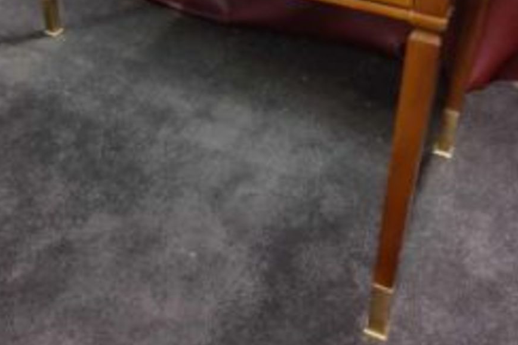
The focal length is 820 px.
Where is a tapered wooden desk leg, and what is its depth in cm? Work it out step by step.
Pixel: (404, 169)
Endpoints: (374, 336), (427, 31)
Size in the image = sqrt((427 - 374)^2 + (336 - 31)^2) = 310 px
True size: about 50.6 cm
Depth = focal length * true size / size in the image = 820 * 50.6 / 310 = 133.8 cm
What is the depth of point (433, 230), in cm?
180.0
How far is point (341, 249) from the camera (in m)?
1.758
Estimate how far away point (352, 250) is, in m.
1.754
